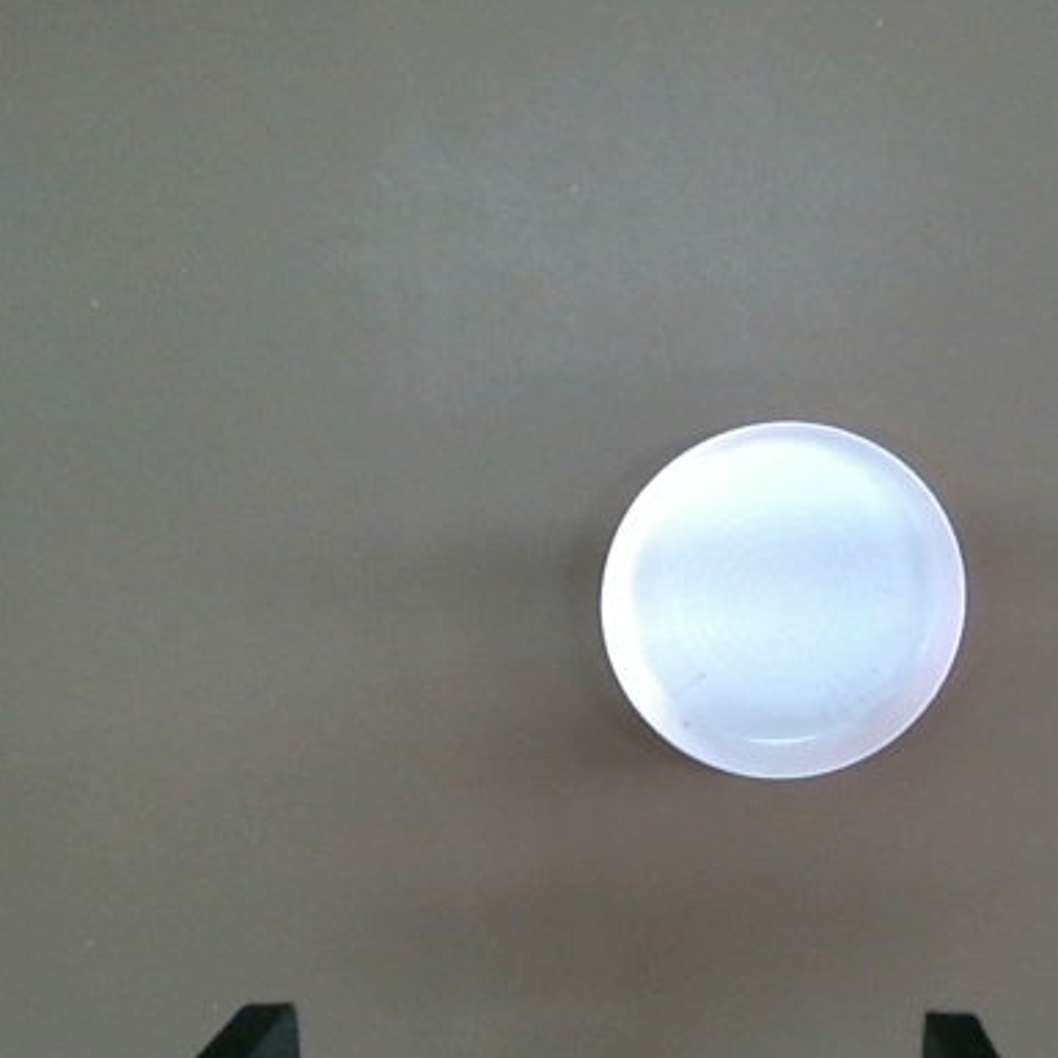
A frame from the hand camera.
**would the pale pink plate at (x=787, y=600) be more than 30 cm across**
no

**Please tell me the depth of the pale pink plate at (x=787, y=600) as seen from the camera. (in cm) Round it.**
about 56 cm

